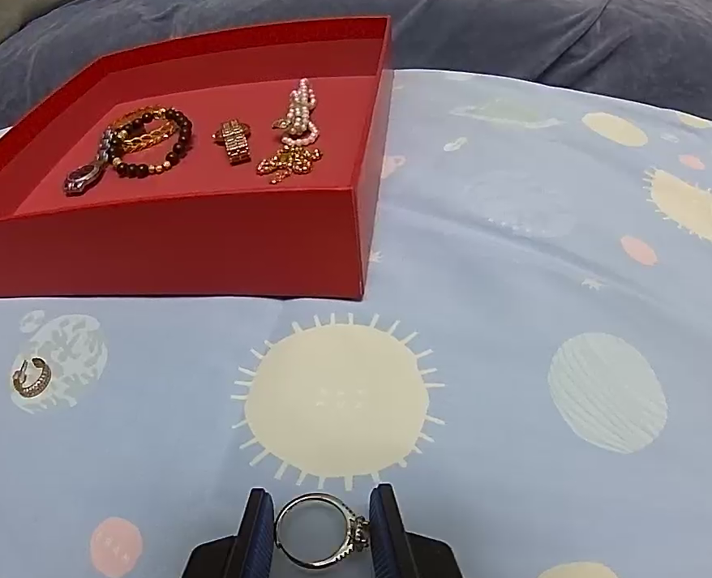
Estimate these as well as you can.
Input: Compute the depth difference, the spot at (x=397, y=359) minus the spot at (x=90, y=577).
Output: 2.1 inches.
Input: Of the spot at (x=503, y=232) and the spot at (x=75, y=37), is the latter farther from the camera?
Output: yep
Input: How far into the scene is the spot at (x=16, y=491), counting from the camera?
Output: Roughly 5.4 inches.
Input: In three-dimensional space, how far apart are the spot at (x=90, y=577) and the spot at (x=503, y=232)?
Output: Just about 8.2 inches.
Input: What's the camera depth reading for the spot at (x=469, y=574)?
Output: Roughly 4.6 inches.
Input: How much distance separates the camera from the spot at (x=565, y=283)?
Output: 7.5 inches.
